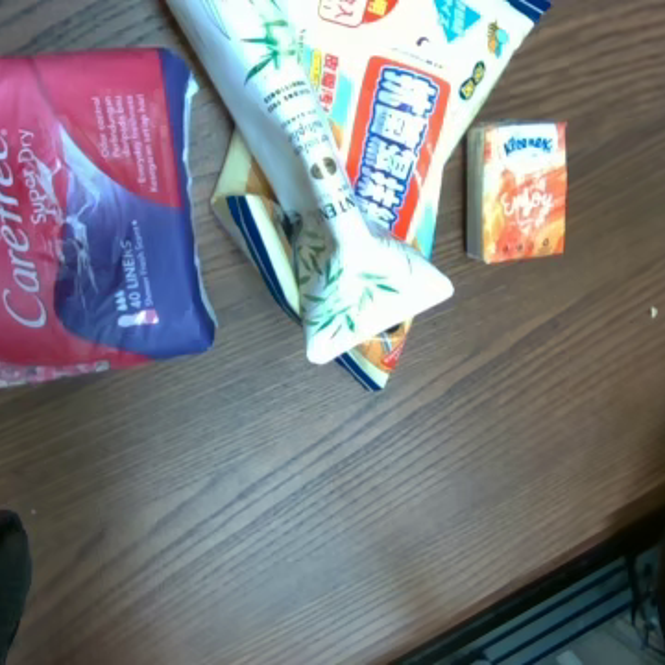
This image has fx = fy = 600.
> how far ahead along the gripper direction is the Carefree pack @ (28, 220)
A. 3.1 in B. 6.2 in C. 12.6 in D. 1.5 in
B
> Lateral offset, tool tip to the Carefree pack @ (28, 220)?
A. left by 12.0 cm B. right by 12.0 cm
A
